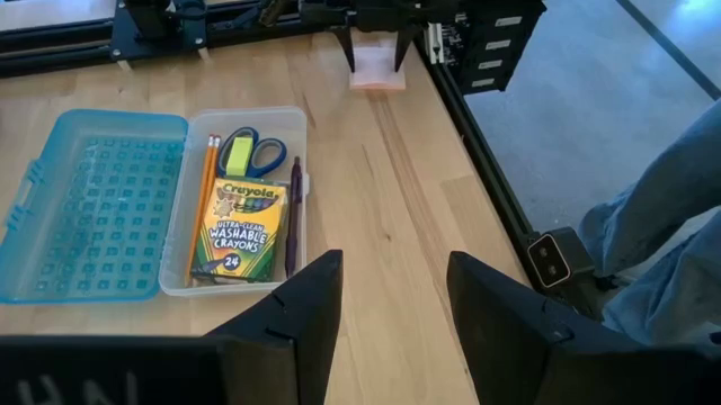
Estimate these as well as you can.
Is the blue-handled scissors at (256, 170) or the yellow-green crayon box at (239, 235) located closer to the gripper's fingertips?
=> The yellow-green crayon box
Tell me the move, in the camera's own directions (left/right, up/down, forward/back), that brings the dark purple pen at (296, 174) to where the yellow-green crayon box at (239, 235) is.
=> 0.045 m to the left / 0.062 m down / 0.053 m back
